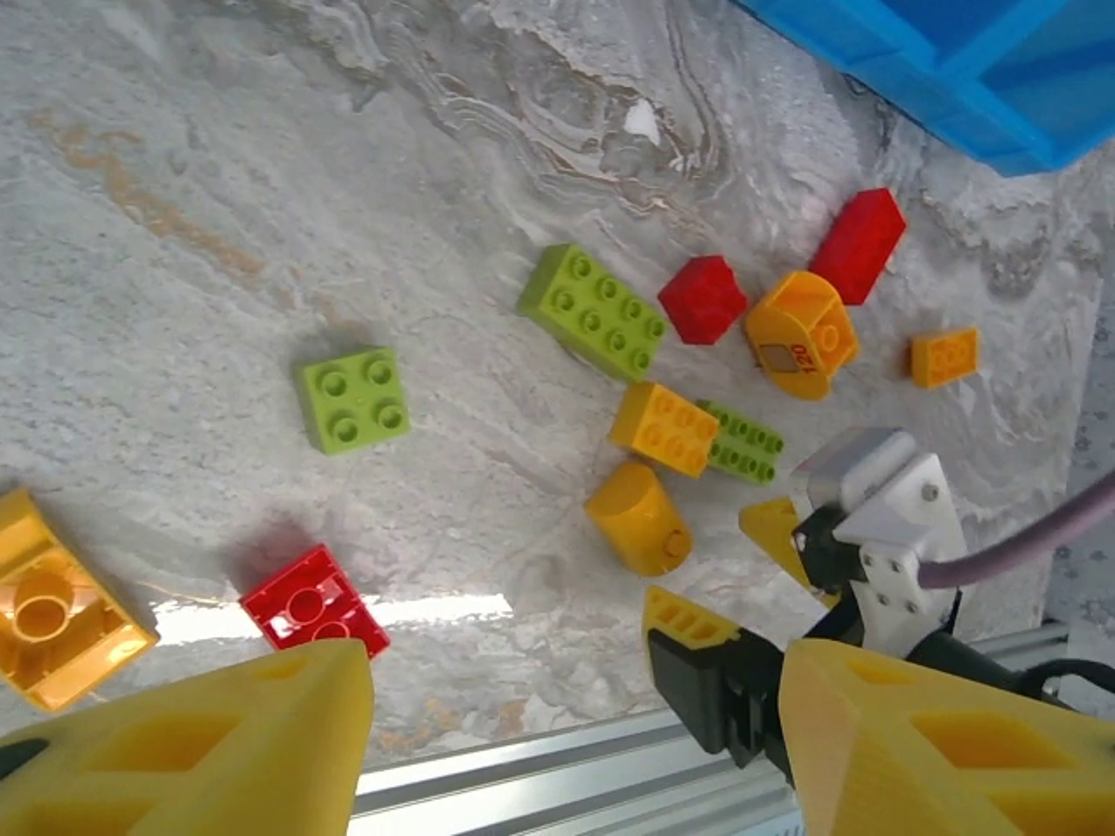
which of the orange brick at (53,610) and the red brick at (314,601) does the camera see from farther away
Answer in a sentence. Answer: The farther one is the red brick.
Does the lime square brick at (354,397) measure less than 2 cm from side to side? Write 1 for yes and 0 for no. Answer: 0
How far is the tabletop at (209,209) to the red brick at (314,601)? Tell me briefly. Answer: Just about 13.4 cm.
